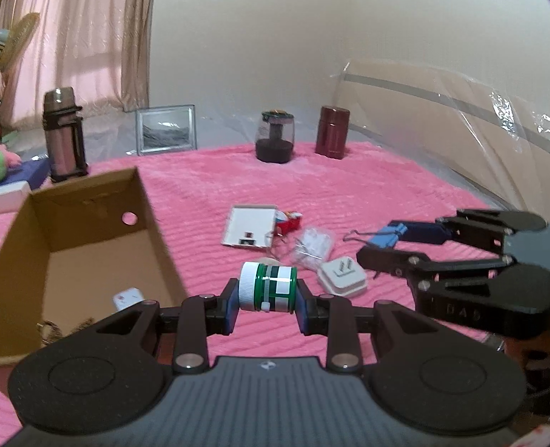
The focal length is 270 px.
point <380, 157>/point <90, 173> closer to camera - point <90, 173>
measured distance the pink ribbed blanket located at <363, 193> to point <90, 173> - 81 centimeters
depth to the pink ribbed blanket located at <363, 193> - 69 centimeters
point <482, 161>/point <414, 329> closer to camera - point <414, 329>
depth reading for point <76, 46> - 127 centimeters
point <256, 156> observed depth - 85 centimeters
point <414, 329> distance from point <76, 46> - 243 centimeters
